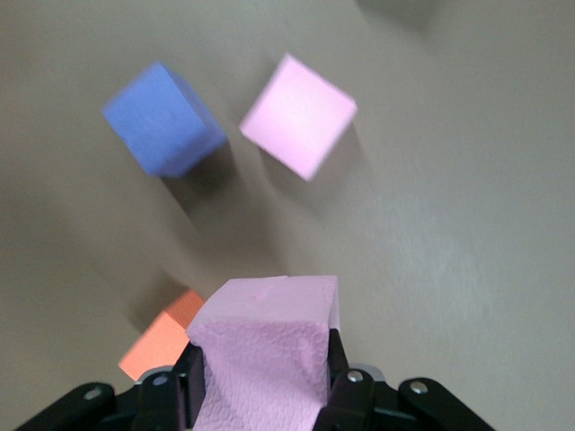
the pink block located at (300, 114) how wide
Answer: 0.062 metres
